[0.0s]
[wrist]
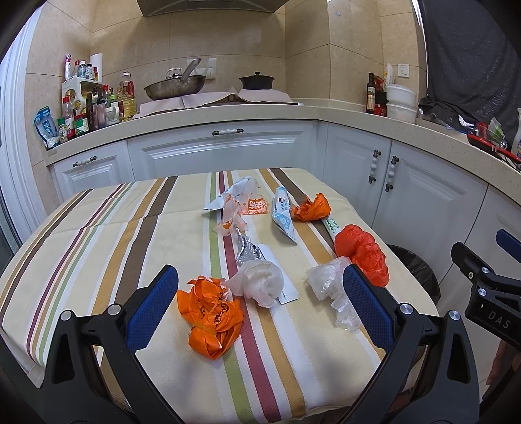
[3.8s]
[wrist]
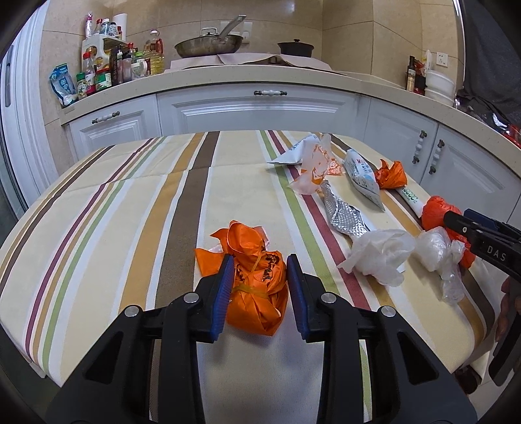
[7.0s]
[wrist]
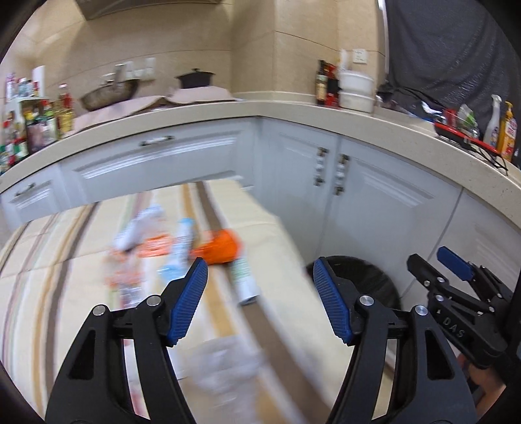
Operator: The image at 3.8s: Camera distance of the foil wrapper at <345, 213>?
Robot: 0.188 meters
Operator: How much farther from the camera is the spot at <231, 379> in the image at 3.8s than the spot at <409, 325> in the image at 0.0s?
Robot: 0.033 meters
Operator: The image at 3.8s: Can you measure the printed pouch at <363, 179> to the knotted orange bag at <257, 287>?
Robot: 0.191 meters
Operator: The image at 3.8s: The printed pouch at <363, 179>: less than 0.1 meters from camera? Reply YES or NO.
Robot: NO
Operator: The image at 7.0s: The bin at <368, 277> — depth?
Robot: 0.473 meters
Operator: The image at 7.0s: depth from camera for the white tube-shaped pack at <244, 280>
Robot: 0.217 meters
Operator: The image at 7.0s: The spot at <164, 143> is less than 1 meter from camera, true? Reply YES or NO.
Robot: YES
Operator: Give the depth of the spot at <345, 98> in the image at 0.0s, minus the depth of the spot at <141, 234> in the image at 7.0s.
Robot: 0.626 meters
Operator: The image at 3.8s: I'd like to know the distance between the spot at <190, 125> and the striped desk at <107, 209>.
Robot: 0.514 meters
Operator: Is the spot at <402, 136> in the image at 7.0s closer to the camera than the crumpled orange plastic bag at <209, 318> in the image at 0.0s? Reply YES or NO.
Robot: NO
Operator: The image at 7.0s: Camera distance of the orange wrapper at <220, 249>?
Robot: 0.237 meters
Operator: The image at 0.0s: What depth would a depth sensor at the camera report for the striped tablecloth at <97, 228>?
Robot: 0.294 meters
